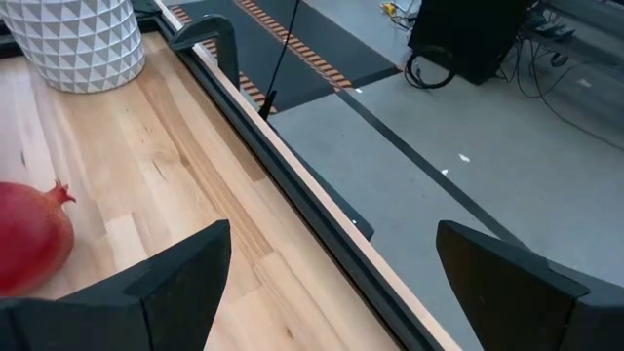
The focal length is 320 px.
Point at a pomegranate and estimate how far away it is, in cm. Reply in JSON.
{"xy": [30, 239], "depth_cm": 20.9}
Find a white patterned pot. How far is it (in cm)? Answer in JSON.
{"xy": [78, 39], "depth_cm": 34.7}
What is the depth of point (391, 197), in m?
1.380
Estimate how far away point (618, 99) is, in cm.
203.3
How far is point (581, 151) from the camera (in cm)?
168.6
